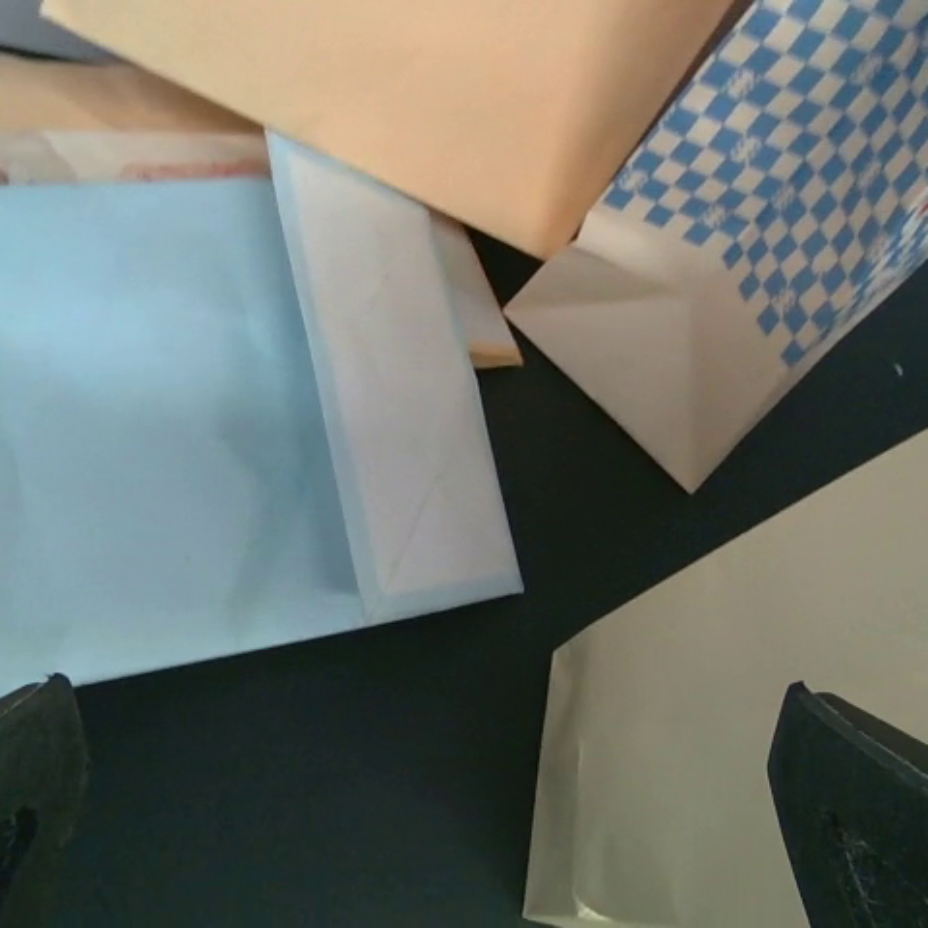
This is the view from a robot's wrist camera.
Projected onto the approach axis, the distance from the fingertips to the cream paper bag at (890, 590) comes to 7.2 cm.
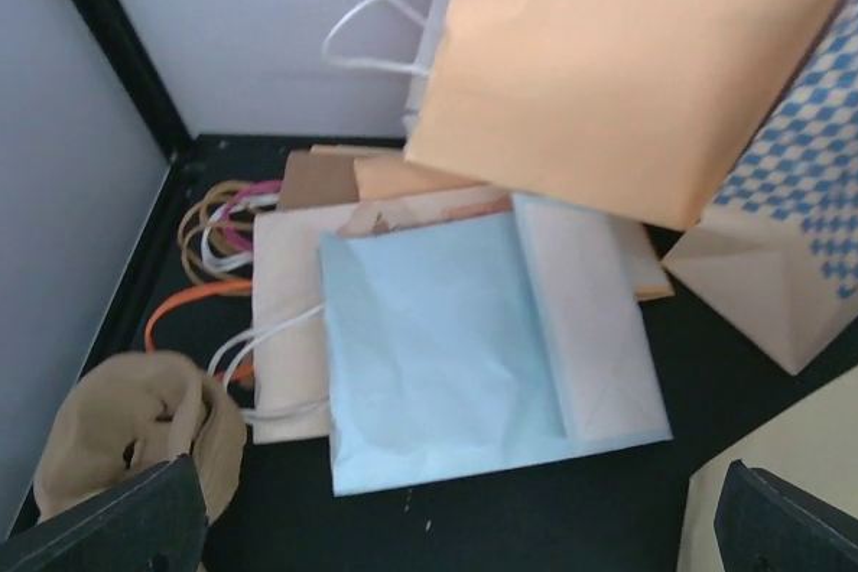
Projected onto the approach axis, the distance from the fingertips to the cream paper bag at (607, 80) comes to 37.3 cm.
